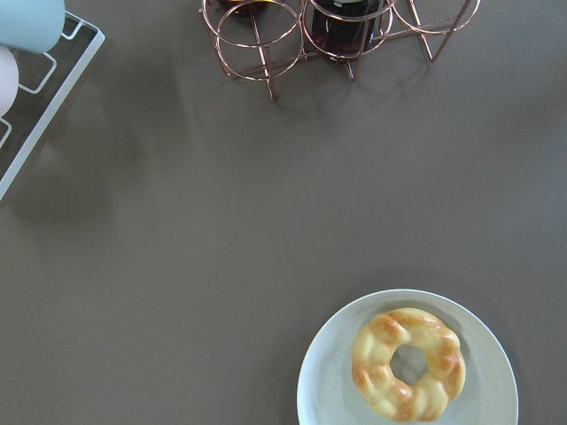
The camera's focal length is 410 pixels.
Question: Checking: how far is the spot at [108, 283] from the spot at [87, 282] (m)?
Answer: approx 0.023 meters

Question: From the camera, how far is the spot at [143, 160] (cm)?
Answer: The depth is 44.7 centimeters.

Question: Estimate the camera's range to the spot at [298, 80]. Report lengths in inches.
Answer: 17.8 inches or so.

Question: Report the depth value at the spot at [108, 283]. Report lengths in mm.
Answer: Looks like 429 millimeters.

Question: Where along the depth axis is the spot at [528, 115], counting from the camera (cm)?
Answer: About 43.3 centimeters.

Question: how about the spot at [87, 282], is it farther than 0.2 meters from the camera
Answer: yes

